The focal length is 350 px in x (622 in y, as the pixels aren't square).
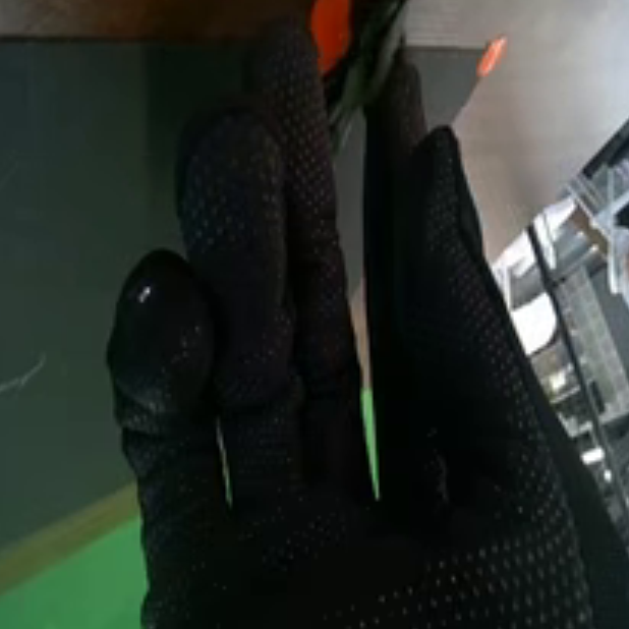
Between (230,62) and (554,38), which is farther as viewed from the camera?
(554,38)

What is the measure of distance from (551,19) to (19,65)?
0.674 feet

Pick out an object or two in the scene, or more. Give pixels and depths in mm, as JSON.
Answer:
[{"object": "orange marker", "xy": [331, 25], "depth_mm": 108}]

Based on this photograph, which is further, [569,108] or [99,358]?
[569,108]

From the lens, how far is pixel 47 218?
0.11m

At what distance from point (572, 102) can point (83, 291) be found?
0.969ft

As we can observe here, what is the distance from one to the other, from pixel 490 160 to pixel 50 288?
0.25m

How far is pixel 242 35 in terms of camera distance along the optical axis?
0.322 feet

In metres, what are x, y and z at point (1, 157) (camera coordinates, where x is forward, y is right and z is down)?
(0.089, -0.082, -0.023)

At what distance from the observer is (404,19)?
0.389 feet

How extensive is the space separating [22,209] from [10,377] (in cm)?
7.0

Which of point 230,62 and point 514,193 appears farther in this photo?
point 514,193

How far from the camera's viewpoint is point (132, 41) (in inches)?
3.40

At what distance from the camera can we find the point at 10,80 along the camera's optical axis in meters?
0.08

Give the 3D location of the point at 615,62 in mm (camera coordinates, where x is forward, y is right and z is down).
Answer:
(225, 199, -94)

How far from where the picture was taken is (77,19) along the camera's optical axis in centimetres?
7.8

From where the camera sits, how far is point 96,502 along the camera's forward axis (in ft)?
1.01

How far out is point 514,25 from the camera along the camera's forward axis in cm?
15.2
